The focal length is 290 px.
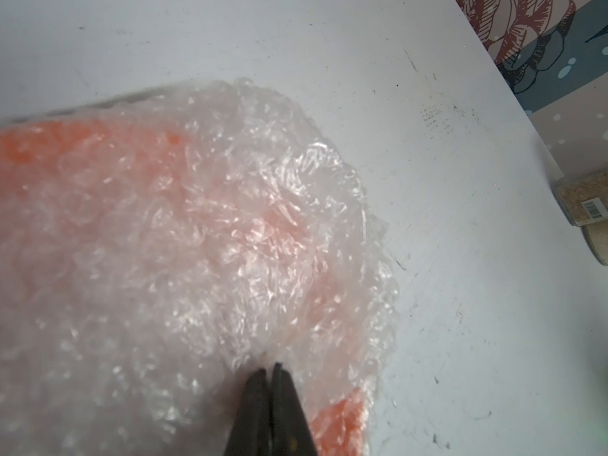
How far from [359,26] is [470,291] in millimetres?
203

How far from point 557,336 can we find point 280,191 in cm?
27.8

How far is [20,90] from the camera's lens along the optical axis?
8.3cm

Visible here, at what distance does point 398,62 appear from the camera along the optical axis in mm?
257

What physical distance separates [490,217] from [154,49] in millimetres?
272

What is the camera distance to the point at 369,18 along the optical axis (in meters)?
0.250

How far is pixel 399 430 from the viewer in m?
0.142

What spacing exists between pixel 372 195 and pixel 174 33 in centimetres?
13.2

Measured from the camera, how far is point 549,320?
26.8 centimetres

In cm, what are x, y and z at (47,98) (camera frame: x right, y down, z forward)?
(-8.7, -4.1, 8.7)

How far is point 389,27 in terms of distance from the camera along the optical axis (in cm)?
27.0

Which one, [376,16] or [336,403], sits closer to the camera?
[336,403]

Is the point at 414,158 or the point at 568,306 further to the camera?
the point at 568,306

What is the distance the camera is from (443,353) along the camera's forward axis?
17.7cm

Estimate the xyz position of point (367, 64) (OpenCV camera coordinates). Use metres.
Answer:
(0.046, -0.116, 0.225)

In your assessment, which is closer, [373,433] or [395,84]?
[373,433]

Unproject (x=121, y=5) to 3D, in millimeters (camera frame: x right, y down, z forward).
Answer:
(-79, -91, 115)

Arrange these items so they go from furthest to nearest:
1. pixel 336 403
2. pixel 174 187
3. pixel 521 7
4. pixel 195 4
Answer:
1. pixel 521 7
2. pixel 195 4
3. pixel 336 403
4. pixel 174 187

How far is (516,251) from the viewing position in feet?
0.898

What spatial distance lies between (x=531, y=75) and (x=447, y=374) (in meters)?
0.500

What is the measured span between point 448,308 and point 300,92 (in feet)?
0.495

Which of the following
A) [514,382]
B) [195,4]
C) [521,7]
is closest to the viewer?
[195,4]

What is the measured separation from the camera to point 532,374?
0.740 feet
